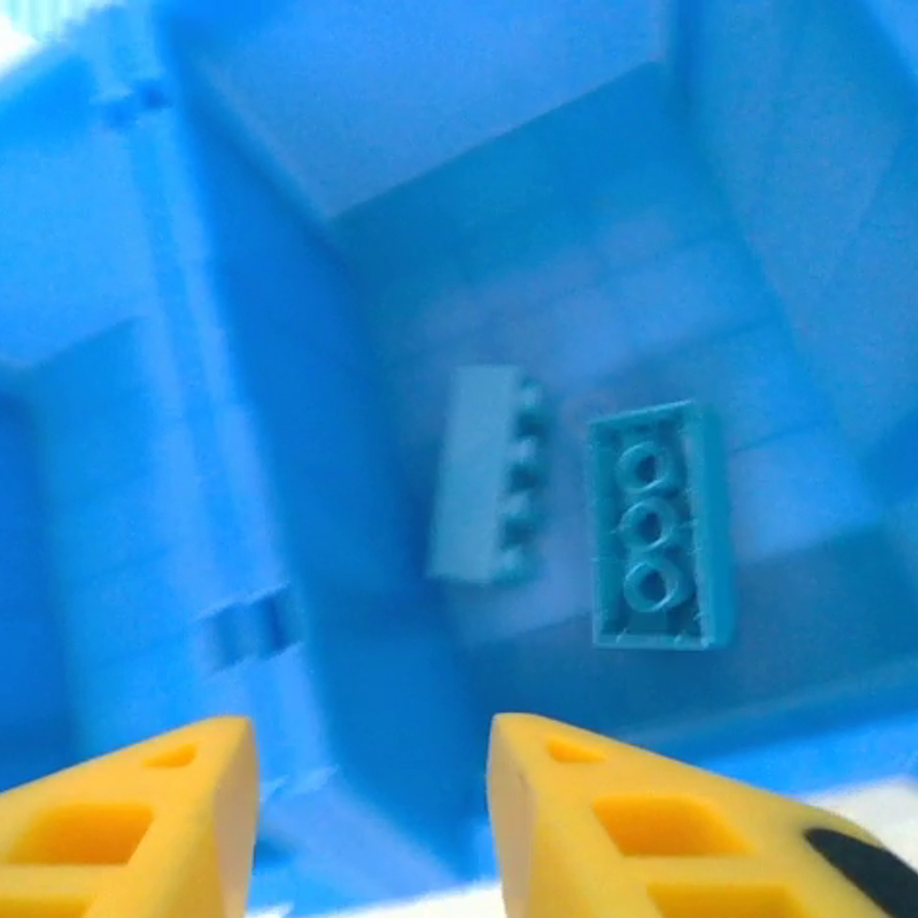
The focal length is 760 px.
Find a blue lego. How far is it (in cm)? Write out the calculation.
Pixel: (487, 514)
Opposite edges: (479, 584), (503, 367)
Span in pixels = sqrt((503 - 479)^2 + (584 - 367)^2) = 218 px
Physical span: about 6.4 cm
Distance = focal length * physical span / span in pixels = 760 * 6.4 / 218 = 22.3 cm
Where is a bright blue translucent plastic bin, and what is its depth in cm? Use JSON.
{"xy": [103, 367], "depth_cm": 31.8}
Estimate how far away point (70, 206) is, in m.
0.248
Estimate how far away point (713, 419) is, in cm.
22.2
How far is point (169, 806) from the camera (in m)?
0.068
